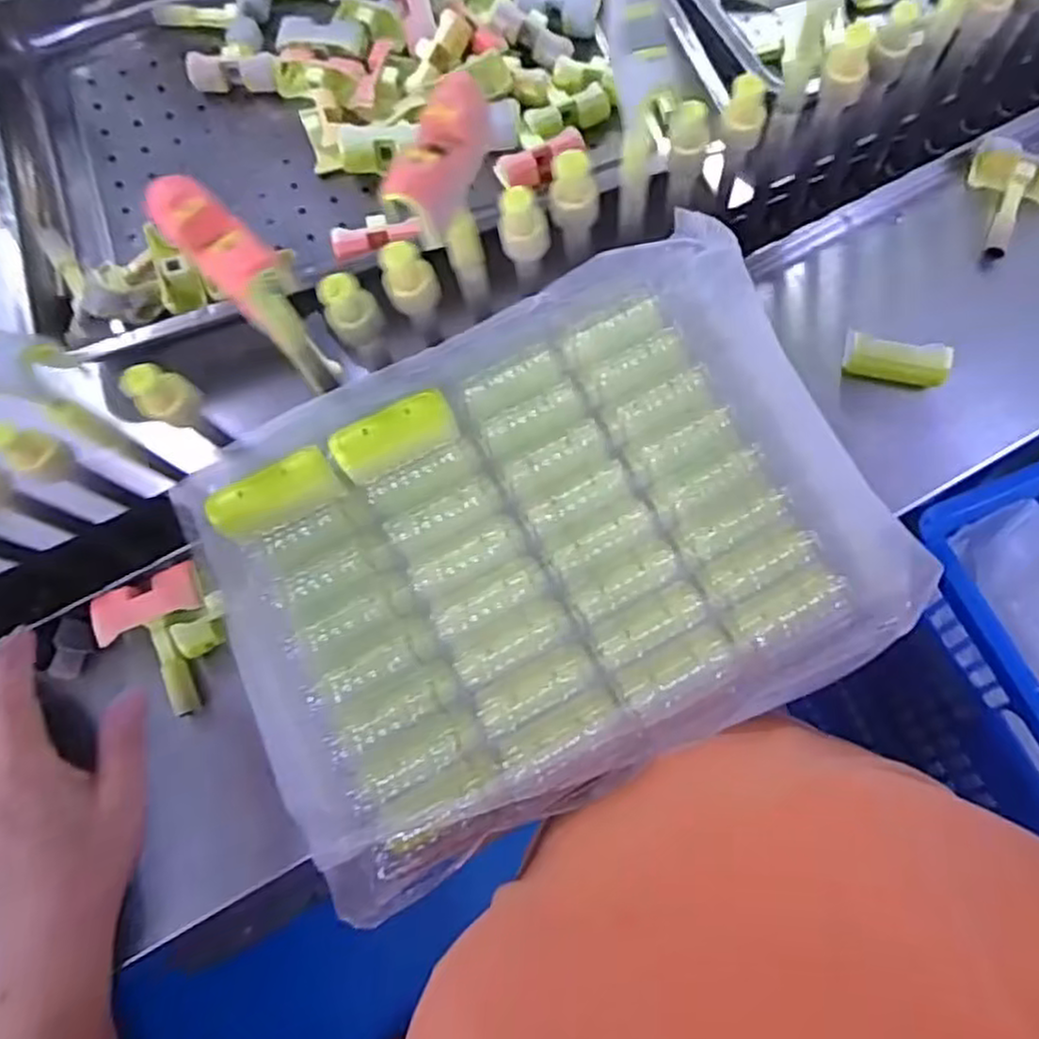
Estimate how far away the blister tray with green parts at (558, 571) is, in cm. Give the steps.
Endpoints: (254, 721), (824, 417)
Real size ≈ 40.4 cm
Size in pixels = sqrt((824 - 254)^2 + (721 - 417)^2) = 646 px
Focal length ≈ 730 px
Depth = focal length * real size / size in pixels = 730 * 40.4 / 646 = 45.7 cm
